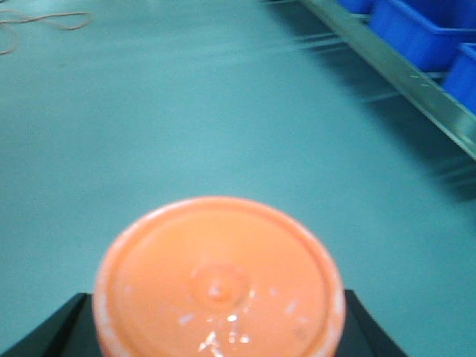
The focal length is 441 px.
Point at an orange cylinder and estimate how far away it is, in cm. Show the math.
Location: (219, 308)
Edges: (94, 312), (345, 312)
Apparent span = 345 − 94 = 251 px
Real span ≈ 5.0 cm
Distance from the camera = focal length × real span / apparent span = 441 × 5.0 / 251 = 8.8 cm
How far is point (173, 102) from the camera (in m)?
1.93
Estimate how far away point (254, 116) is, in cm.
188.2
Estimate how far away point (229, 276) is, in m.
0.09
